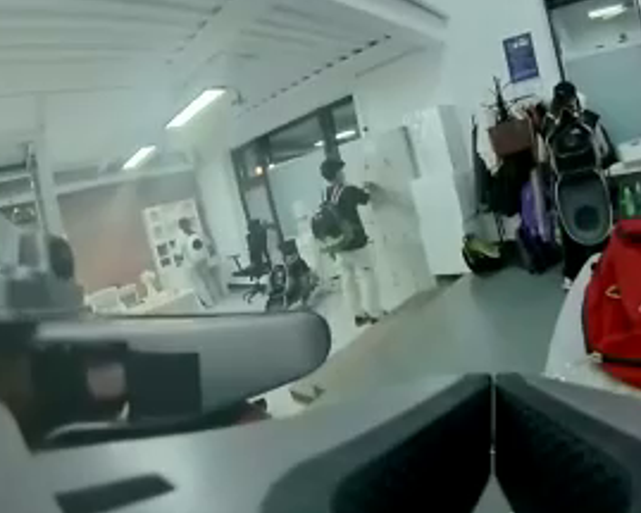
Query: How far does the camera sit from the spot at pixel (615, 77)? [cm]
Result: around 220.5 cm
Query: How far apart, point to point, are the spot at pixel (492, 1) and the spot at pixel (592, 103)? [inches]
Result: around 55.8 in
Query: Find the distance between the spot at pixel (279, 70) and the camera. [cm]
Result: around 403.0 cm
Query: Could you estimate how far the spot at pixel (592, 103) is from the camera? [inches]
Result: around 96.1 in
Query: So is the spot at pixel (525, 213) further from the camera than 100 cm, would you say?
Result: yes
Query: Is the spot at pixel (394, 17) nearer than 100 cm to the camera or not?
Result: no
